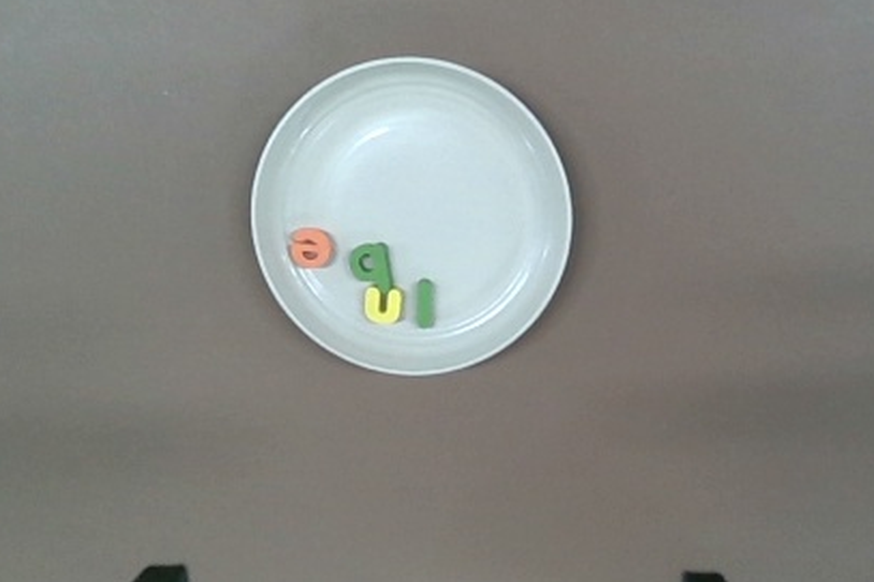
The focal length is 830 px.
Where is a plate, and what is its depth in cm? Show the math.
Position in the image: (413, 202)
Edges: (252, 216), (570, 216)
Size in pixels = 570 − 252 = 318 px
Physical size ≈ 19.7 cm
Depth = focal length × physical size / size in pixels = 830 × 19.7 / 318 = 51.4 cm
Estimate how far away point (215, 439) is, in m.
0.576
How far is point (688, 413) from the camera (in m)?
0.566
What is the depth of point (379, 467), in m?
0.579
